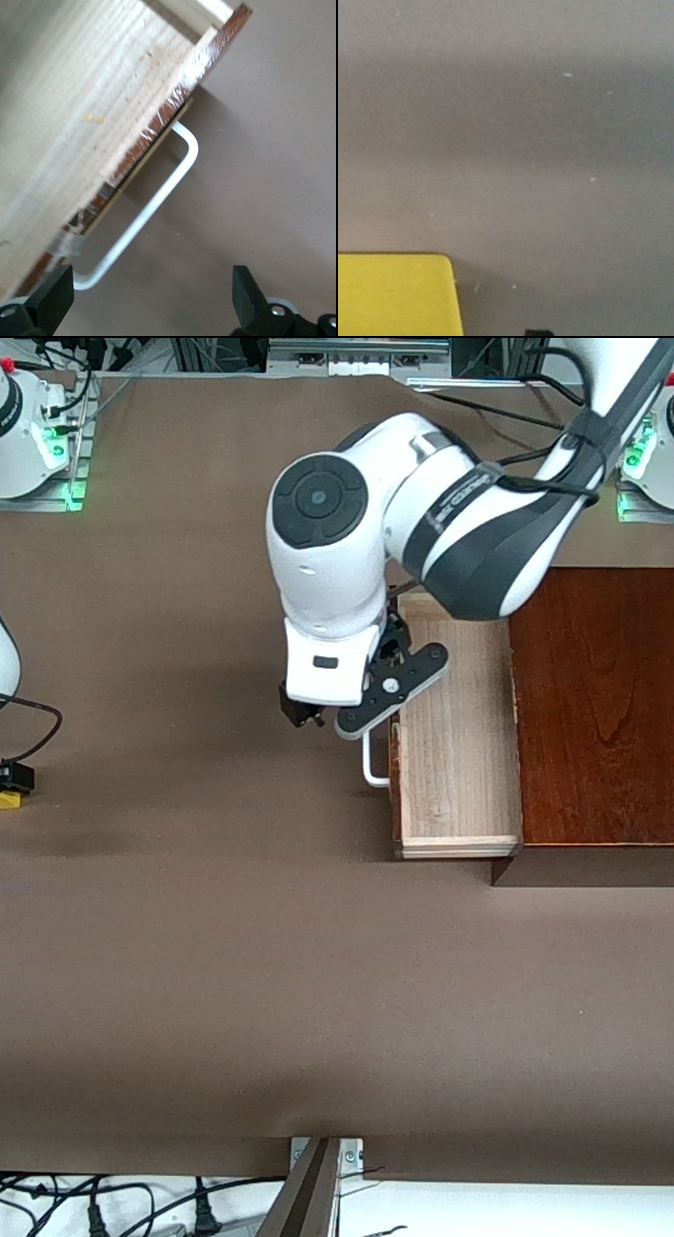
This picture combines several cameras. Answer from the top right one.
> Give the depth of pixel [600, 5] relative to the camera. A rough figure will do. Answer in a sentence.
Its depth is about 16 cm.
> So how far away from us is pixel [661, 68] in this picture? A rough figure will do. Tell me briefly.
Close to 17 cm.
> Check whether the distance from the camera to pixel [357, 36] is below 30 cm. True or false?
True
